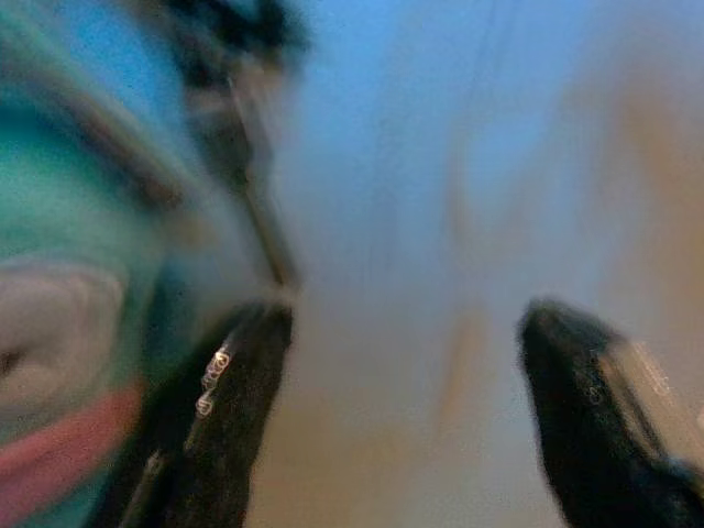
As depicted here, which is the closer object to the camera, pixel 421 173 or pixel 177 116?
pixel 177 116

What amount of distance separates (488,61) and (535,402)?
91mm

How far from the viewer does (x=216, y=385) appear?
7.3 cm

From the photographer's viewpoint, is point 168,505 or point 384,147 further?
point 384,147

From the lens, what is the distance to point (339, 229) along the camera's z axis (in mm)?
119

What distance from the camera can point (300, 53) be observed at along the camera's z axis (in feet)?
0.325

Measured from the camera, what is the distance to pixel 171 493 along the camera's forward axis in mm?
61

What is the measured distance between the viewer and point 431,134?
124 mm

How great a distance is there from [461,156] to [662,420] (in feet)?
0.284

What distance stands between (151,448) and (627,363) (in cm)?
7.6

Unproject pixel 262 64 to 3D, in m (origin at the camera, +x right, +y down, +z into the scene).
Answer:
(-0.020, -0.042, 0.095)

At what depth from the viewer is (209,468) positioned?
0.222ft

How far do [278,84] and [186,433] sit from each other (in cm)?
7.3

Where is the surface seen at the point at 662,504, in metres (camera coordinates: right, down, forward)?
(0.042, 0.033, 0.061)

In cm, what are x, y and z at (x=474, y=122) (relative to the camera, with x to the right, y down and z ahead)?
(3.4, -4.1, 13.0)

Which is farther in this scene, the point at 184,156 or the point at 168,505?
the point at 184,156

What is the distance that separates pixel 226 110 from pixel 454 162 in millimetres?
68

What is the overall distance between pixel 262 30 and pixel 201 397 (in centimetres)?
7.3

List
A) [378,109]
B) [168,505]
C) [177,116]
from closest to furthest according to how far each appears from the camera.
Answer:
[168,505], [177,116], [378,109]

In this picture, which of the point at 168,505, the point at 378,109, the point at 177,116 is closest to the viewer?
the point at 168,505

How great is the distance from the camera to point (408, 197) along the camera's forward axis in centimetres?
12.7

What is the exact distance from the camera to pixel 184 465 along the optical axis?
0.063m

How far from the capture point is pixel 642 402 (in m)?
0.068
